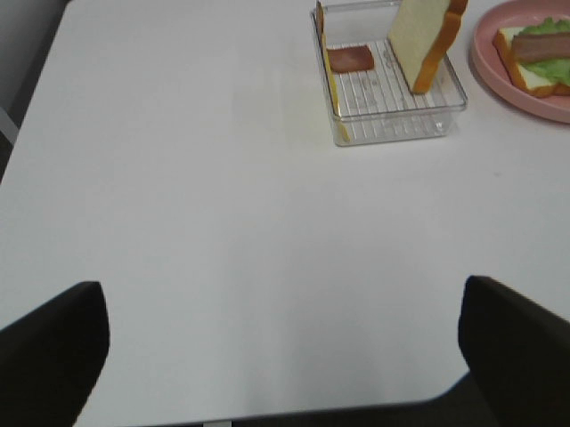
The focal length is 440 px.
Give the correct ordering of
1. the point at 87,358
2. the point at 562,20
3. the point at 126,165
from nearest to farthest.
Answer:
1. the point at 87,358
2. the point at 126,165
3. the point at 562,20

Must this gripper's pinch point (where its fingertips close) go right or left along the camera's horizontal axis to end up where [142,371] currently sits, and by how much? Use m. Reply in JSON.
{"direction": "left", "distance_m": 0.110}

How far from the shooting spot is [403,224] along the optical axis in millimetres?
410

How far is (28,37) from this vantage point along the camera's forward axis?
2.080 feet

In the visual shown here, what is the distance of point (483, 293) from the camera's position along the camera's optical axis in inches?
4.30

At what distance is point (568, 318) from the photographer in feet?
1.163

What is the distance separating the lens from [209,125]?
1.612 feet

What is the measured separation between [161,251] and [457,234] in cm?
27.0

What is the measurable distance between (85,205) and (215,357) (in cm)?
20.4

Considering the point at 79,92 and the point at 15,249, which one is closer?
the point at 15,249

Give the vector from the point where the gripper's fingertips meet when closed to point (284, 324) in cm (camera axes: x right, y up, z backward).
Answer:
(0.1, -7.5, -24.0)

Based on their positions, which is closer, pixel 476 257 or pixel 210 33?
pixel 476 257

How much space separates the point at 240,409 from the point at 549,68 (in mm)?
461

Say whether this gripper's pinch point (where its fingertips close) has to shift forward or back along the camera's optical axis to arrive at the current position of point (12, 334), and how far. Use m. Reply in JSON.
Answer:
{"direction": "back", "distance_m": 0.033}

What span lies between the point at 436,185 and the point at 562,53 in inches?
8.58

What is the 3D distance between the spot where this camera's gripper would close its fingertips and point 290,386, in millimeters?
241

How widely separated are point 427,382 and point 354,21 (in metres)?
0.423

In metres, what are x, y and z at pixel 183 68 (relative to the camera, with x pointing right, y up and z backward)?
(-0.125, 0.156, -0.548)

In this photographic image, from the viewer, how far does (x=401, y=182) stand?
0.438 metres

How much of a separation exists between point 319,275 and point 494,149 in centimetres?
23.3

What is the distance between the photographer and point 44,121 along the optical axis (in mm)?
504

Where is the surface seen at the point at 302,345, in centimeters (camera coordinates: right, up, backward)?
(1.5, -12.1, -35.0)

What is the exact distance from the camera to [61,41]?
0.587m

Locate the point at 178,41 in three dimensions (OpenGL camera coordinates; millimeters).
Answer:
(-137, 200, -580)

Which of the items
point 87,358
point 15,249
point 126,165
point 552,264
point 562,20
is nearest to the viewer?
point 87,358

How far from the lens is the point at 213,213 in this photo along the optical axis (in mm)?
425

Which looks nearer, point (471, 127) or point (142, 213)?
point (142, 213)
